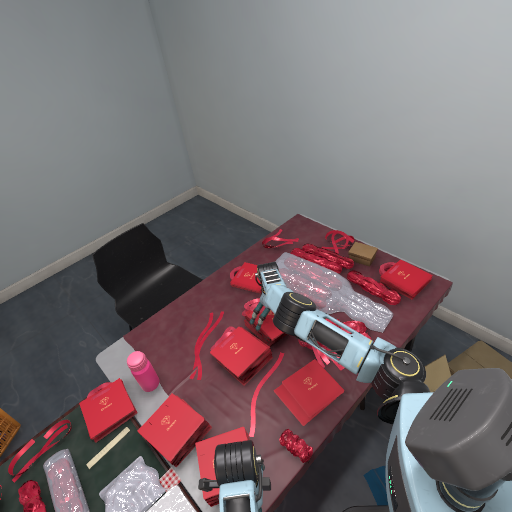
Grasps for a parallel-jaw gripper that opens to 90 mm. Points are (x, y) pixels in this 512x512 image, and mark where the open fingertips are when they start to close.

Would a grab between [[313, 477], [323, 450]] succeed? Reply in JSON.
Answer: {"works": false, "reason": "misses"}

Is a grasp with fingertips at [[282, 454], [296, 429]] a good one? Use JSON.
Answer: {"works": true}

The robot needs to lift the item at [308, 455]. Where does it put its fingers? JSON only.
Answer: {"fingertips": [[288, 457], [302, 437]]}

